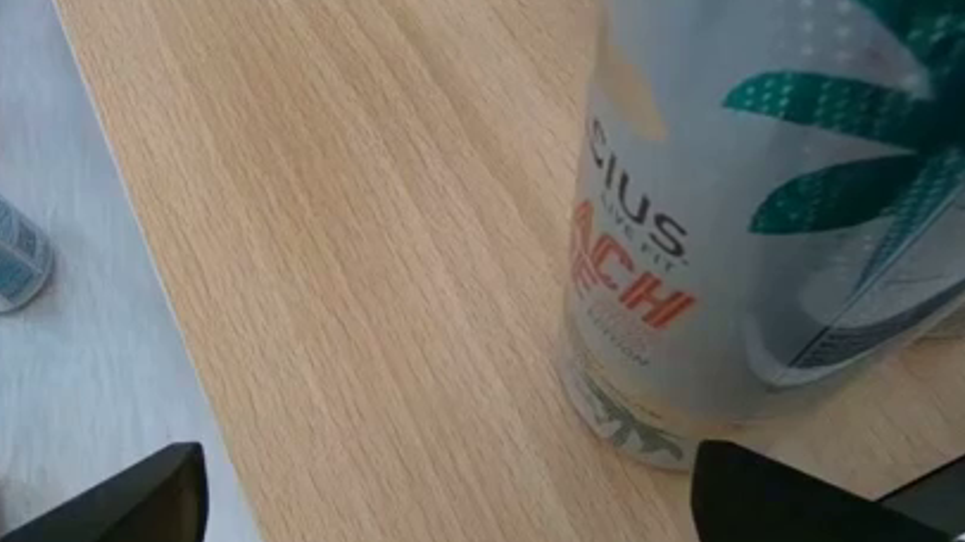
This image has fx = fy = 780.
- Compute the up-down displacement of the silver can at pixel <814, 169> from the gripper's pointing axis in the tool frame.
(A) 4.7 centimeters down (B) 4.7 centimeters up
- (B) 4.7 centimeters up
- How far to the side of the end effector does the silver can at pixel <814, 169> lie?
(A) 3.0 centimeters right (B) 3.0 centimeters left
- (A) 3.0 centimeters right
